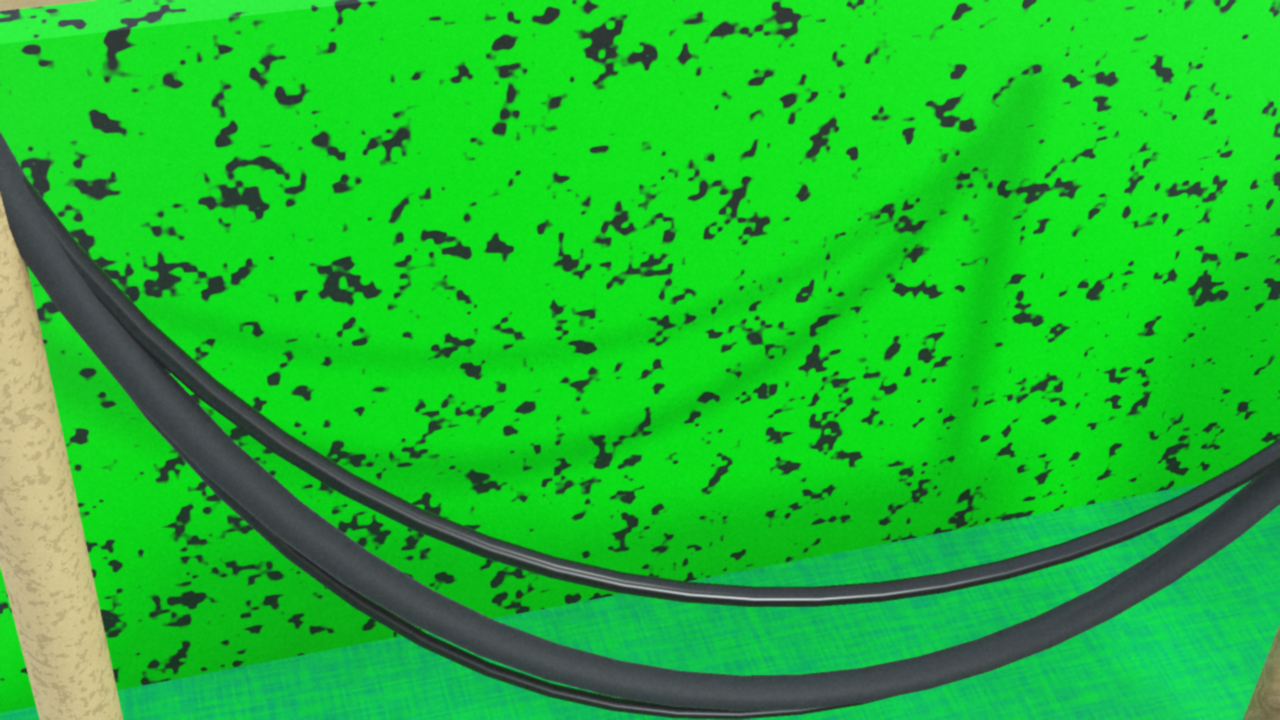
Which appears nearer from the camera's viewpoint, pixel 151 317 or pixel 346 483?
pixel 346 483

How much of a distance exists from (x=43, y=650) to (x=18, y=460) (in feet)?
0.248

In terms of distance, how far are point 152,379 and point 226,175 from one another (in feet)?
0.619

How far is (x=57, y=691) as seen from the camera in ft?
1.886

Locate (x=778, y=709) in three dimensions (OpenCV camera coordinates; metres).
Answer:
(0.046, 0.117, 0.663)

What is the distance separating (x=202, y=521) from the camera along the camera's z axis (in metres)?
0.793

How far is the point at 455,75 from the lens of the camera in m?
0.688

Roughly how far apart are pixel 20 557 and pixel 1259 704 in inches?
17.55

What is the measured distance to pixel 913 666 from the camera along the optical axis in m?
0.671

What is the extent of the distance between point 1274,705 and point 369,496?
360mm

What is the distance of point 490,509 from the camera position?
2.742 feet

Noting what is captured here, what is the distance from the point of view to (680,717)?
2.166 ft

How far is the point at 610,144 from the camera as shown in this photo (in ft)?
2.386

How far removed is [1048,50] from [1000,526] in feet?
0.880

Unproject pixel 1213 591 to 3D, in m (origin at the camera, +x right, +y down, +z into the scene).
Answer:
(0.265, 0.107, 0.912)

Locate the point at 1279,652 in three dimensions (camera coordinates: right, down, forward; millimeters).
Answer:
(229, 105, 708)

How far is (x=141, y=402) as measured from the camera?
51.7cm

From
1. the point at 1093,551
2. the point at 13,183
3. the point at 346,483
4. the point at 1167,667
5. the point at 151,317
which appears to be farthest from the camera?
the point at 1167,667

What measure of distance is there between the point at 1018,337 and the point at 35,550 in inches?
18.30

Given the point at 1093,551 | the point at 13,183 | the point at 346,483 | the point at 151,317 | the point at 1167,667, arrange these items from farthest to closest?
the point at 1167,667 → the point at 151,317 → the point at 1093,551 → the point at 346,483 → the point at 13,183

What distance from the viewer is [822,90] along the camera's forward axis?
2.423ft

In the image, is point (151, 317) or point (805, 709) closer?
point (805, 709)
